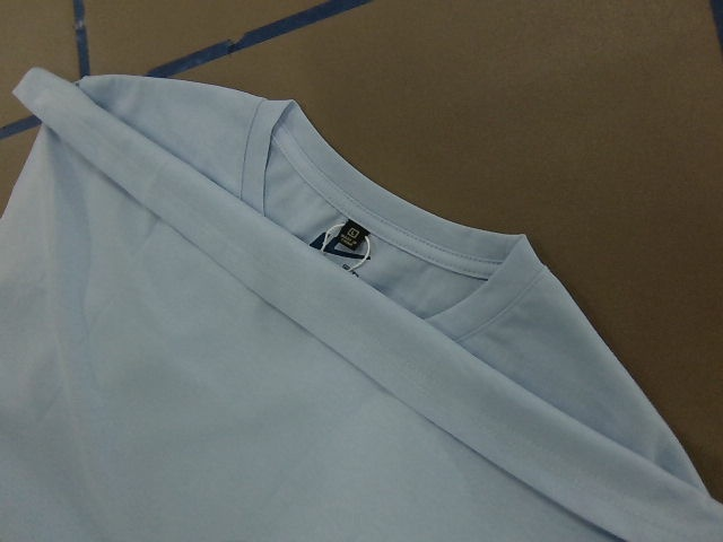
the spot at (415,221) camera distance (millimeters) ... 287
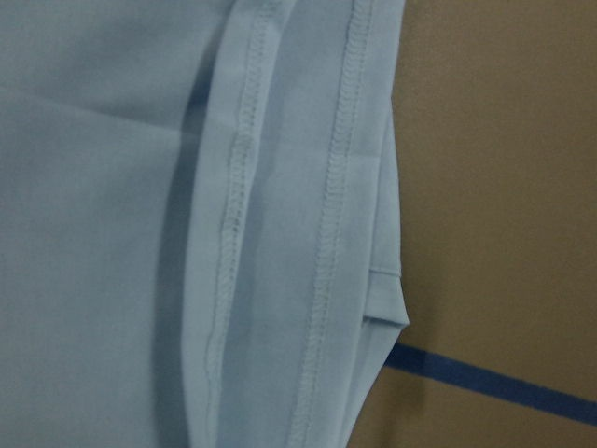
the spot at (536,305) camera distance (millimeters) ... 182
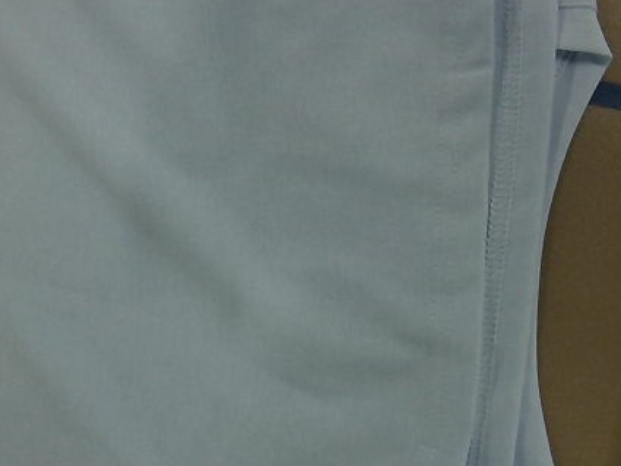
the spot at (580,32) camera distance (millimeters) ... 249
